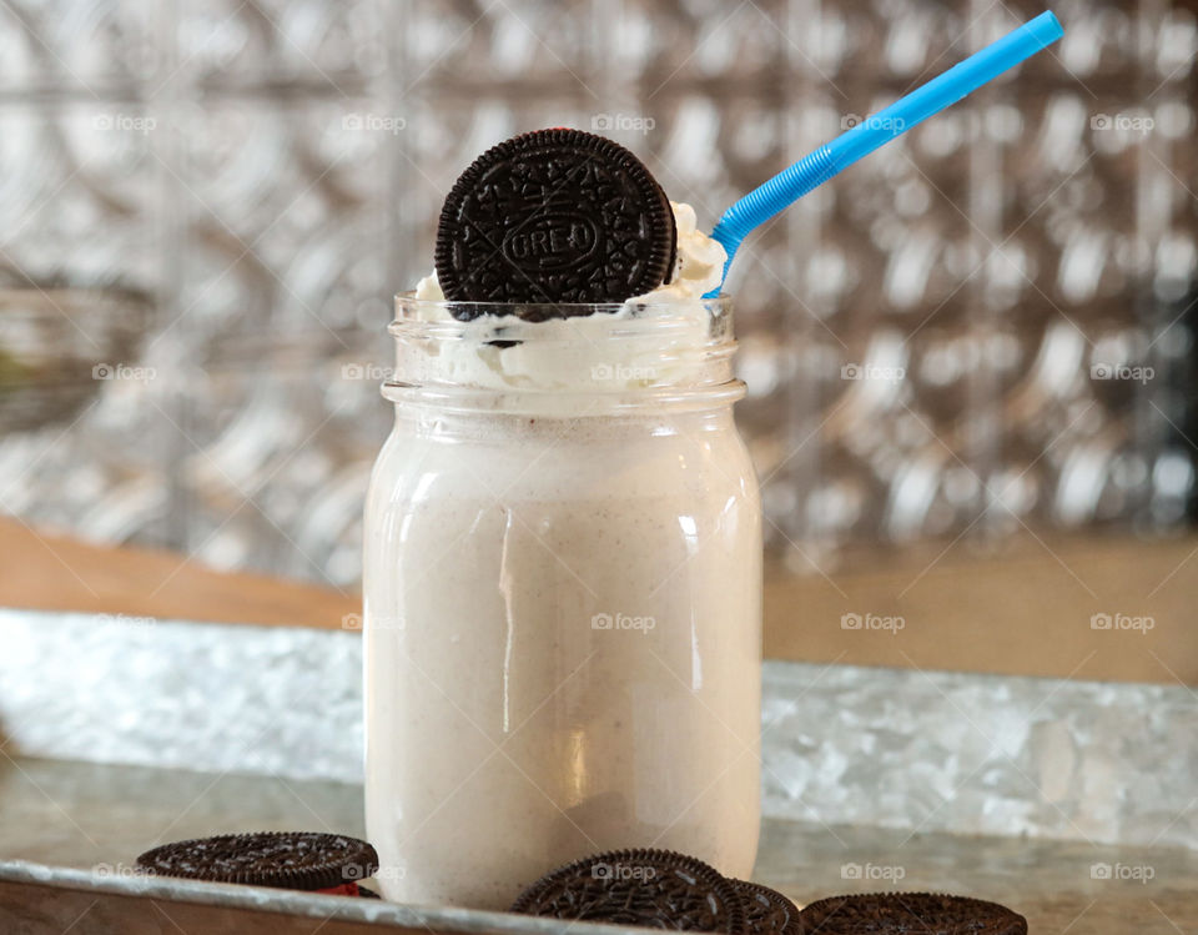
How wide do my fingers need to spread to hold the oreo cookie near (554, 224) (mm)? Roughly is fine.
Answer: 46 mm
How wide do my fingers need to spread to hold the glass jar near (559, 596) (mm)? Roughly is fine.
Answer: 79 mm
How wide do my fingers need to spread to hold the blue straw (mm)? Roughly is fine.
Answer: 6 mm
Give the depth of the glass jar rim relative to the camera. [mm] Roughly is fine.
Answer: 433 mm
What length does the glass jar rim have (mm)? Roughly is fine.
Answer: 65 mm
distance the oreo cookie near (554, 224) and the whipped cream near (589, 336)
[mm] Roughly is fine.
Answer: 24 mm
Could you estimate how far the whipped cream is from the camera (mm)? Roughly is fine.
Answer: 435 mm
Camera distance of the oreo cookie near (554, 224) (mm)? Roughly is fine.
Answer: 439 mm
